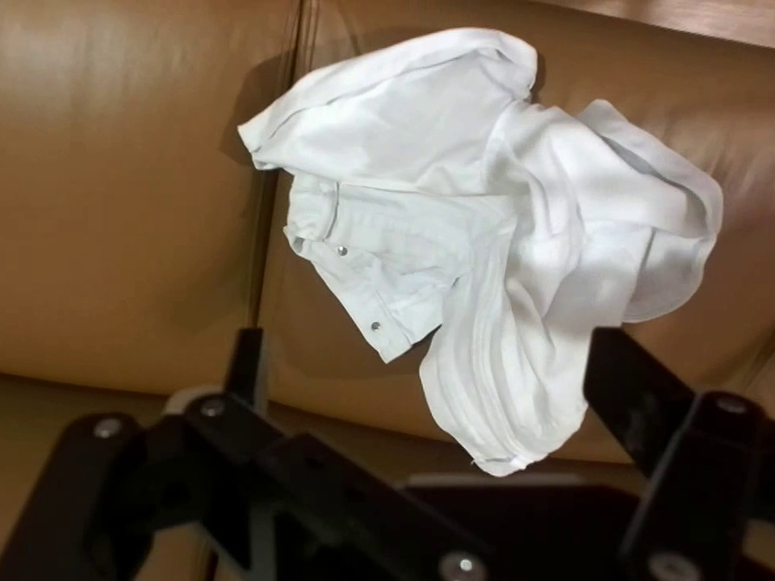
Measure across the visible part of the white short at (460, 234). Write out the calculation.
Real size ≈ 30.5 cm
Edges: (355, 324), (613, 106)
Apparent size = √((613 - 355)² + (324 - 106)²) = 338 px
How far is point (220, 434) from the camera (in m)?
0.108
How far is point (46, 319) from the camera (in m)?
0.676
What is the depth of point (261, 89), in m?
0.545
